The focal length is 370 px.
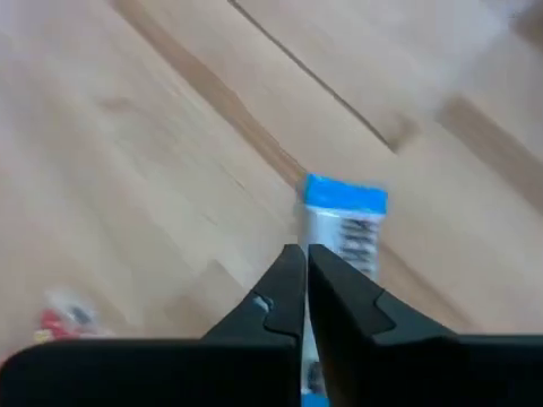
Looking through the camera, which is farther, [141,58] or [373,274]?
[141,58]

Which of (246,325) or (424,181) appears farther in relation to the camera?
(424,181)

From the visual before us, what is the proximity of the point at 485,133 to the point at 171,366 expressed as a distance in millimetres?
172

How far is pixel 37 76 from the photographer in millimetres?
176

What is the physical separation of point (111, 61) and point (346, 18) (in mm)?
116

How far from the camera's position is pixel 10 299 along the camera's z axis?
15.3 cm

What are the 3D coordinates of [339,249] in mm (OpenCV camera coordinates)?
(28, 18, 149)

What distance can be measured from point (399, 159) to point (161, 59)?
0.121 m

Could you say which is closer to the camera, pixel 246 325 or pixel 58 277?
pixel 246 325

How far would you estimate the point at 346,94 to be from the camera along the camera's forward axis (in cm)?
16.9

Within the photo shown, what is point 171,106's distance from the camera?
0.170 m

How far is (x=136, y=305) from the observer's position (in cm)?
15.1

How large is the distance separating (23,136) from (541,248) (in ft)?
0.763

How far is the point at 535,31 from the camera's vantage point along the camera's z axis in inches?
6.79

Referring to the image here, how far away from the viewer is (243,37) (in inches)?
6.97

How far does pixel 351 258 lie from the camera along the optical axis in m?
0.149

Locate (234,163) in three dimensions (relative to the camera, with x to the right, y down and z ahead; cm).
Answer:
(-1.6, -1.8, 16.3)
